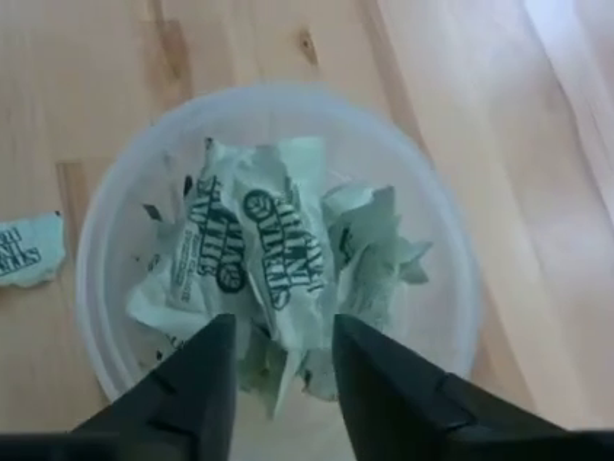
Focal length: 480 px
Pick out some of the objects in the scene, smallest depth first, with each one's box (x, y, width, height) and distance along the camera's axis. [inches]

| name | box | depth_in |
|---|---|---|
| crumpled tea bag wrapper | [127, 161, 131, 179] | 4.6 |
| crumpled tea bag wrapper | [210, 137, 126, 216] | 4.6 |

